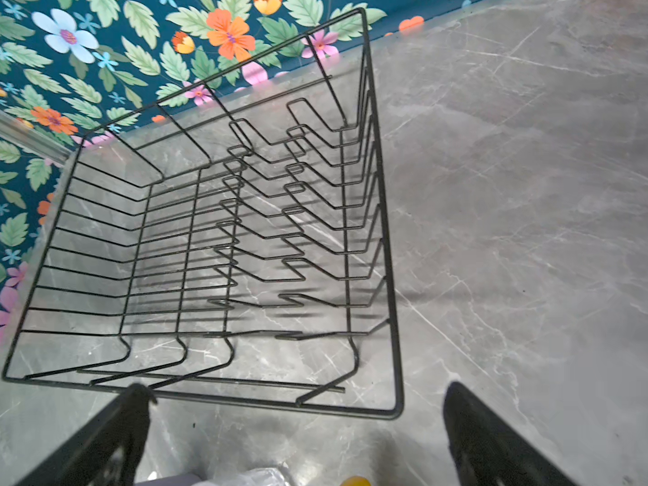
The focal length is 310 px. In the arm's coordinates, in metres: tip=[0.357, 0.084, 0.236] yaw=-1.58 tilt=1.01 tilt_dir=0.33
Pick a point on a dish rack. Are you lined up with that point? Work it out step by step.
Dish rack: at (213, 280)
Going straight down, the gripper lands at: (405, 388)
Offset right in the image ≈ -0.229 m
Offset up in the image ≈ 0.122 m
Image right, in the arm's axes = (cos(yaw), sin(yaw)) = (cos(-1.58), sin(-1.58)) = (-0.009, -1.000)
Image up, in the arm's axes = (-sin(yaw), cos(yaw)) = (1.000, -0.009)
Move = offset right × image right + offset up × image up = -0.229 × (-0.009, -1.000) + 0.122 × (1.000, -0.009) = (0.124, 0.228) m
Goal = tip + move = (0.357, 0.084) + (0.124, 0.228) = (0.481, 0.312) m
Distance to move = √(0.124² + 0.228²) = 0.260 m
Lined up (within 0.02 m)? 0.260 ≥ 0.02, so no
